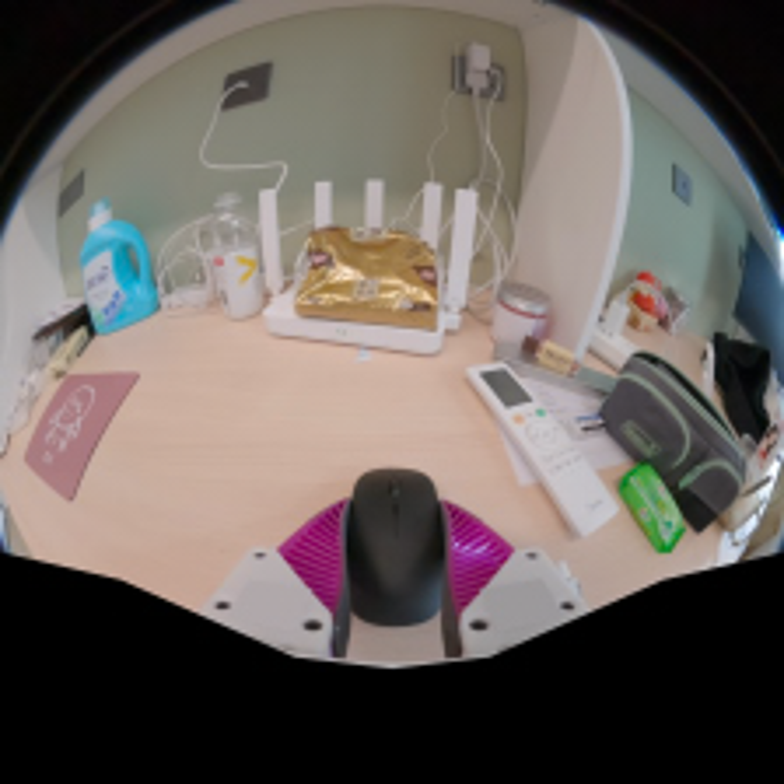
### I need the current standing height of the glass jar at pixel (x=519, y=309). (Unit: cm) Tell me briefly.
I'd say 7.2cm.

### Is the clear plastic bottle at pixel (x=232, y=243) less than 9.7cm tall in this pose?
No

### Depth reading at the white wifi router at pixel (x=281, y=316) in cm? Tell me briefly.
Roughly 33.9cm from the viewpoint.

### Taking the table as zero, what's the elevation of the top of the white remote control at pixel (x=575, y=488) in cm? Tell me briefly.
It reaches 2.0cm.

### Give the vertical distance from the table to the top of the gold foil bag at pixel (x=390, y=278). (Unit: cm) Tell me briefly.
Its top is 12.3cm up.

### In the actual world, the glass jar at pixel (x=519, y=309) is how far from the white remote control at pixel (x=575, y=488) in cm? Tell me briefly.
approx 21.0cm

